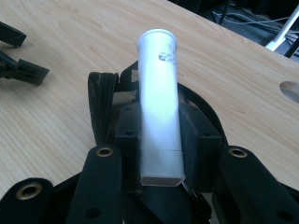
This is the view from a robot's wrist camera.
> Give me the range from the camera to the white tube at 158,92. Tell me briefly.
Looking through the camera, the white tube at 158,92 is about 4.4 inches away.
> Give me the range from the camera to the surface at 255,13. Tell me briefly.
Looking through the camera, the surface at 255,13 is about 74.8 inches away.
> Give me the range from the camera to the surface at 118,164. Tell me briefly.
Looking through the camera, the surface at 118,164 is about 2.6 inches away.
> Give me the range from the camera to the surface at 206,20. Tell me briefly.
Looking through the camera, the surface at 206,20 is about 16.9 inches away.
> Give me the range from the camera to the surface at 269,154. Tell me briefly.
Looking through the camera, the surface at 269,154 is about 9.4 inches away.
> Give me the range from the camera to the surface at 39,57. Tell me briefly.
Looking through the camera, the surface at 39,57 is about 11.4 inches away.
